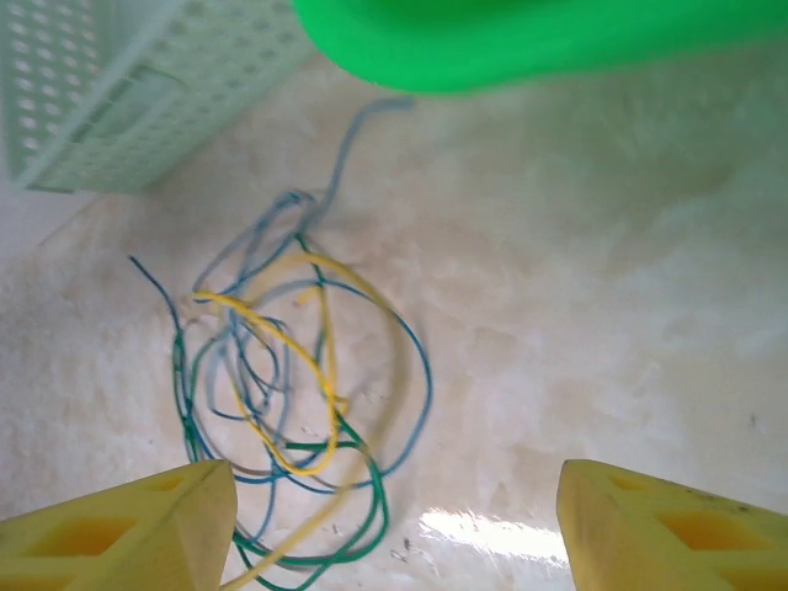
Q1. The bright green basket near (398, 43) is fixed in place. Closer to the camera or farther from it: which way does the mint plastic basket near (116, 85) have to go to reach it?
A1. closer

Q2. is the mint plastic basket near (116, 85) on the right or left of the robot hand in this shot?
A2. left

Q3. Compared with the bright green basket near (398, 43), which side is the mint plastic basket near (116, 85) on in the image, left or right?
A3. left

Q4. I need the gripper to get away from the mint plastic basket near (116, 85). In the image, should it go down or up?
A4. down

